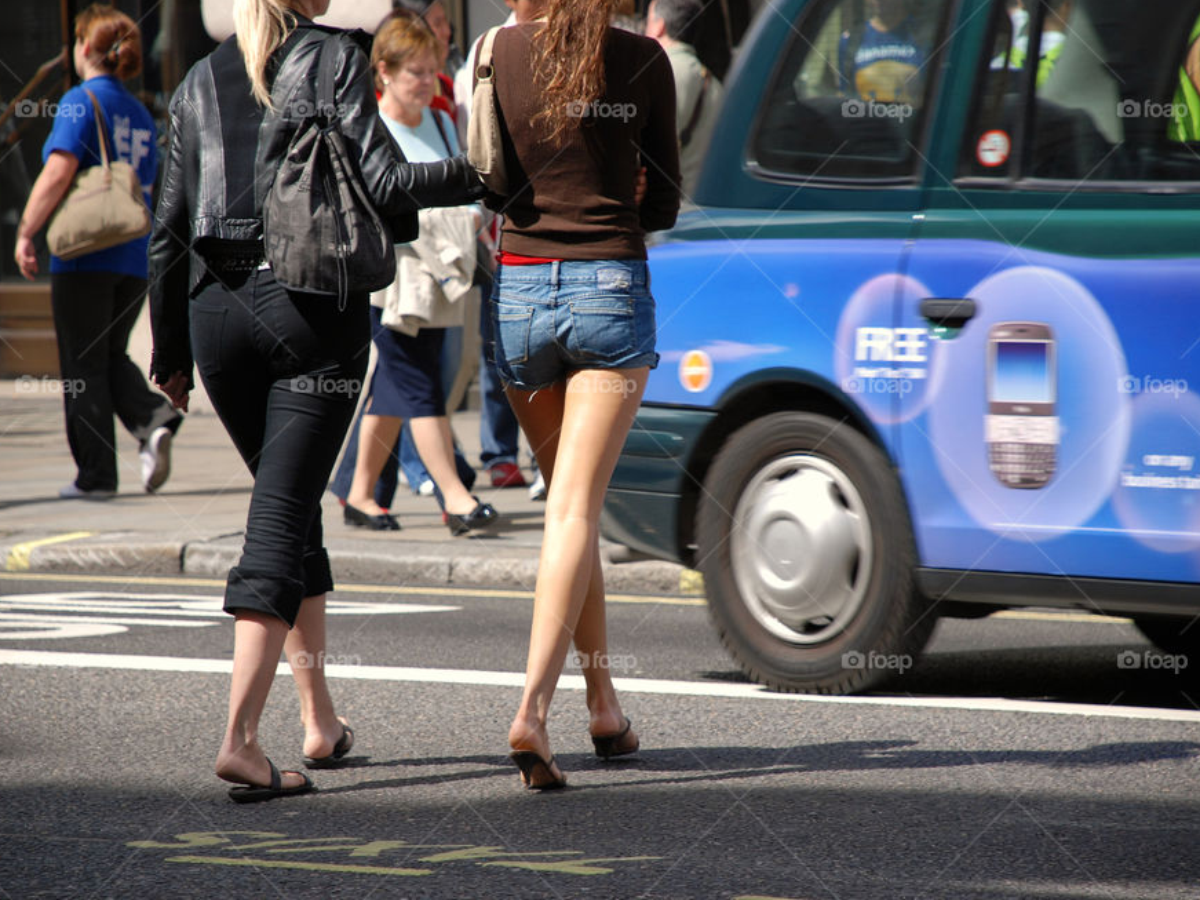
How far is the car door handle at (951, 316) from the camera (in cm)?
1010.9
